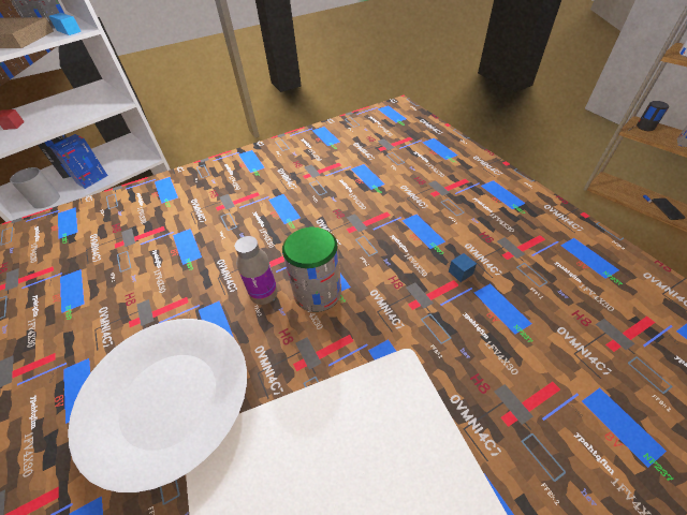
What depth does the camera see the plate seen at [157, 406] at? Answer in centimeters. Answer: 45.4
Of the can seen at [312, 268] and the block seen at [462, 267], which lies nearer to the camera? Answer: can
Give the depth of the bottle seen at [256, 270] relative to the camera. Answer in centimeters. Answer: 49.8
In this picture, how far from the camera is the point at [390, 414]? Answer in centimeters. Answer: 43.8
camera to the point at [408, 346] distance pls
Answer in centimeters. Answer: 49.9
What's the 3D distance the can seen at [312, 268] to the block seen at [462, 267]? Answer in centimeters. Answer: 23.4
Taking depth into account, what's the distance between the plate seen at [157, 406] and the bottle seen at [256, 270]? Answer in centimeters. Answer: 20.5
Quick check: how far is the point at [127, 442] from the point at [473, 324]? Answer in centimeters. Answer: 46.2
